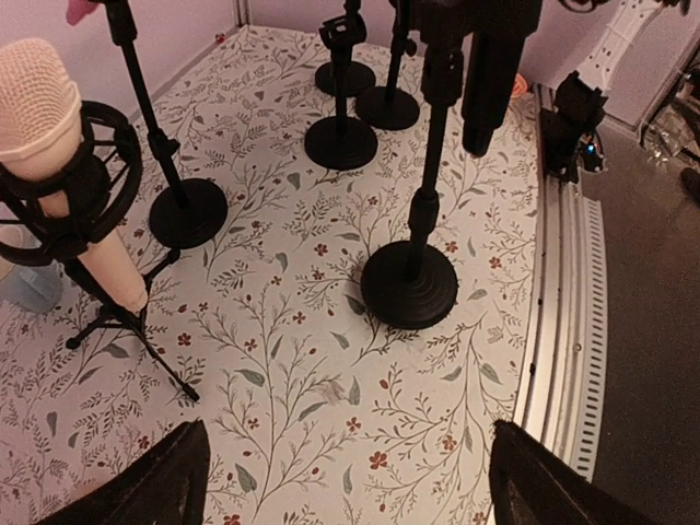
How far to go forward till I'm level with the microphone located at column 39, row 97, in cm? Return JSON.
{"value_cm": 5.5}

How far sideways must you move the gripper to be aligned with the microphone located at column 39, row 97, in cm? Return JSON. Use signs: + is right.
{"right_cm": -11.9}

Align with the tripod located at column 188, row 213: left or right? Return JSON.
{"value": "left"}

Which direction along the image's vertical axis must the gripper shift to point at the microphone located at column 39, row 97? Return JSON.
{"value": "up"}

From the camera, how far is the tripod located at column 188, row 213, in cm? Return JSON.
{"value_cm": 45.8}

